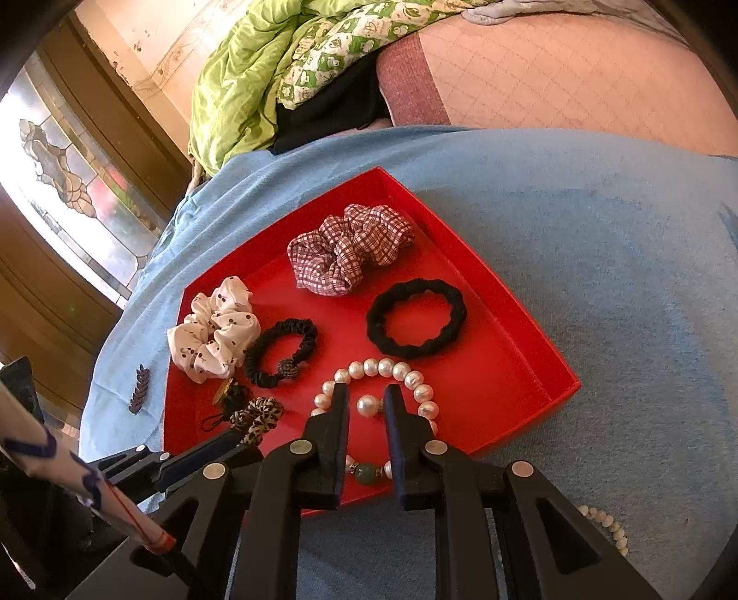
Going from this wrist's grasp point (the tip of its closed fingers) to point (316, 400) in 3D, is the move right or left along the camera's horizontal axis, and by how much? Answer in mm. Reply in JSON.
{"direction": "left", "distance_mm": 28}

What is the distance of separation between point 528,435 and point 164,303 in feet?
1.378

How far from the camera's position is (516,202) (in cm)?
18.9

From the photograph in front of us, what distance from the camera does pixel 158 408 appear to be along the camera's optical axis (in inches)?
8.77

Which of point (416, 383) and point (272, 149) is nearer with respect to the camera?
point (416, 383)

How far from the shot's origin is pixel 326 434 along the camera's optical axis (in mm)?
86

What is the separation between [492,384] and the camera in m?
0.127

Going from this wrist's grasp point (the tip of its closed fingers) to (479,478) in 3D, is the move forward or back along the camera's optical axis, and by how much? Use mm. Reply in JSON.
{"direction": "back", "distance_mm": 62}

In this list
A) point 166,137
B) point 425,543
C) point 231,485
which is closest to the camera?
point 231,485

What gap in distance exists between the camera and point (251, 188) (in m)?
0.369

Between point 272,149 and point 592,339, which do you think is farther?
point 272,149

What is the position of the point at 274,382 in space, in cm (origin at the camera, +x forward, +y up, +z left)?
(17.2, -4.1, 5.7)

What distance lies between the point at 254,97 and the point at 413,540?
25.10 inches

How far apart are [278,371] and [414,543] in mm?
128

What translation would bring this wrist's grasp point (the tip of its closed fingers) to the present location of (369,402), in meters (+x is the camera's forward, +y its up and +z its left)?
(0.012, -0.007, -0.002)

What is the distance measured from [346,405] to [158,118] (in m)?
1.215

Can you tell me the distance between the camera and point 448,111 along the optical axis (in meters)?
0.315

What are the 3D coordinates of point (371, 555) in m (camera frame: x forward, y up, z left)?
(0.102, -0.115, -0.004)

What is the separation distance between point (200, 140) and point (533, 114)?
64.2cm

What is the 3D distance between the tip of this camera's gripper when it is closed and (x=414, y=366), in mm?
36

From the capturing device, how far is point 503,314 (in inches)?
5.21

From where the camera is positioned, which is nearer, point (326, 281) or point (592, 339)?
point (592, 339)

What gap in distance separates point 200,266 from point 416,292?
29.4 centimetres

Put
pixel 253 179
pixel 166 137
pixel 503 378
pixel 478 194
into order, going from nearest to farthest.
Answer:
pixel 503 378 → pixel 478 194 → pixel 253 179 → pixel 166 137

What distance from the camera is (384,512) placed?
0.114 metres

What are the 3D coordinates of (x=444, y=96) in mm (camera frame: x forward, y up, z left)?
(299, 315, -115)

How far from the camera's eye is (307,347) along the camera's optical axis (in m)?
0.180
